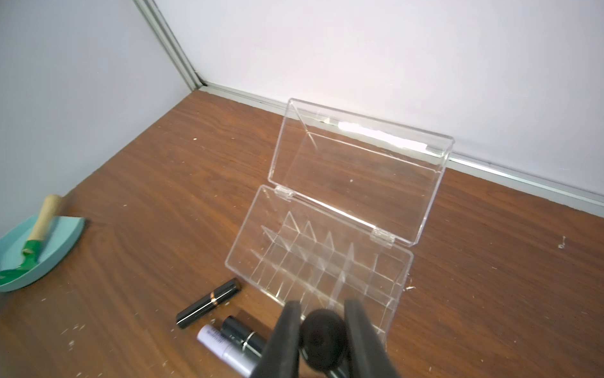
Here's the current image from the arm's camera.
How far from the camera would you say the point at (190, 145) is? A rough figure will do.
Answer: Close to 51 cm.
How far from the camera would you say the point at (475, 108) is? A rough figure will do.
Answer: Close to 28 cm.
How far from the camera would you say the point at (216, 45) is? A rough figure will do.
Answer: Close to 49 cm.
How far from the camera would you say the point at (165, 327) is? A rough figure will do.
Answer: Close to 30 cm.
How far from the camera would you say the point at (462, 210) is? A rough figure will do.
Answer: Close to 30 cm.
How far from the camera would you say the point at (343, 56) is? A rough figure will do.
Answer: Close to 34 cm.
